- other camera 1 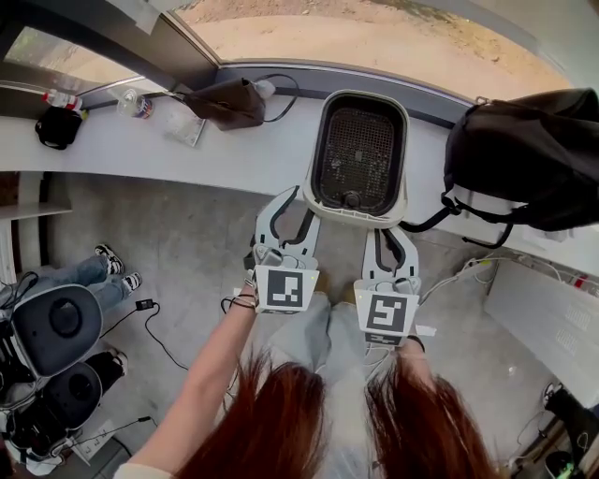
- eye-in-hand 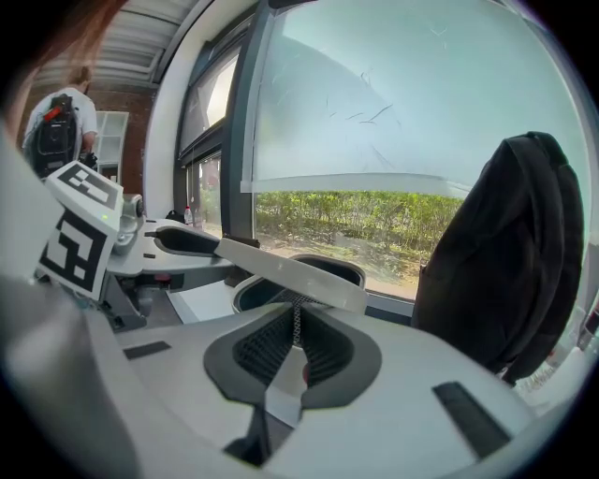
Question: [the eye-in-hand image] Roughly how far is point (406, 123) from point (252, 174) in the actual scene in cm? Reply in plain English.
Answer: The actual distance between point (406, 123) and point (252, 174) is close to 58.7 cm.

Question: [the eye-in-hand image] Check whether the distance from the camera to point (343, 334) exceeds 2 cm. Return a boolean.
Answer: True

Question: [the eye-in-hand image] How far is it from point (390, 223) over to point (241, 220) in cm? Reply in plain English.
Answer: In the real scene, point (390, 223) and point (241, 220) are separated by 55.6 cm, point to point.

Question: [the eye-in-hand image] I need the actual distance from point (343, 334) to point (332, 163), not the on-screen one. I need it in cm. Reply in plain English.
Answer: Taking depth into account, point (343, 334) and point (332, 163) are 44.0 cm apart.

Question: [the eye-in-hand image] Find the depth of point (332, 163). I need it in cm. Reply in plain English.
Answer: Point (332, 163) has a depth from the camera of 39.8 cm.

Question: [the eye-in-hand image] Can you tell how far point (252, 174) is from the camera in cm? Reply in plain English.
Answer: Seen from the camera, point (252, 174) lies at a depth of 57.8 cm.

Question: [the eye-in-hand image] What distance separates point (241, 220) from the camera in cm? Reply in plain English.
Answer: Point (241, 220) sits 58.1 cm from the camera.

